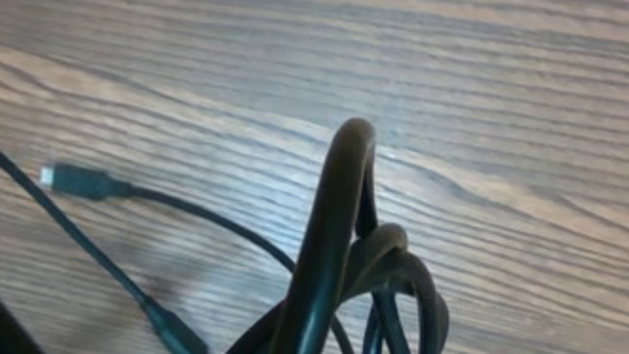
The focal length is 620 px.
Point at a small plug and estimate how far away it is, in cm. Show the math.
Position in the image: (73, 179)
Endpoints: (40, 175), (130, 190)
Size in the image = √((130 − 40)² + (190 − 175)²) = 91 px
Real size ≈ 3.9 cm
Depth = focal length × real size ÷ size in the image = 620 × 3.9 ÷ 91 = 26.6 cm
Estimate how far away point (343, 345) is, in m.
0.28
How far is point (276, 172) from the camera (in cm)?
28.2
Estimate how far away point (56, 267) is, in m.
0.27
